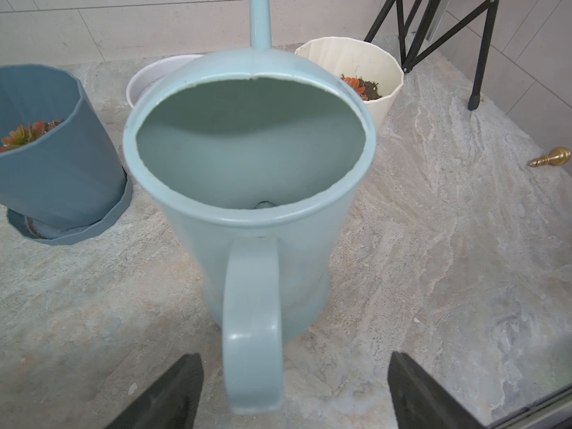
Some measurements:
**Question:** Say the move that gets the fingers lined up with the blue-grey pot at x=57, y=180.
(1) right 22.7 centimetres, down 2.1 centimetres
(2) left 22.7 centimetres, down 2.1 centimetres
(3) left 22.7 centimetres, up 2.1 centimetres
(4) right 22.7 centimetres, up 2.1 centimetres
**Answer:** (3)

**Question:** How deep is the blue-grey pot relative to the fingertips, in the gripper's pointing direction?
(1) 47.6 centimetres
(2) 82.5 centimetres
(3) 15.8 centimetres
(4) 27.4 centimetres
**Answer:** (3)

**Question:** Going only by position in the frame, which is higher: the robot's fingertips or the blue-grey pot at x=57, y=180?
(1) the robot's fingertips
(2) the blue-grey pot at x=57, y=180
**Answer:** (2)

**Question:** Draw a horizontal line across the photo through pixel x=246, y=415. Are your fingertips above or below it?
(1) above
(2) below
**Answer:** (1)

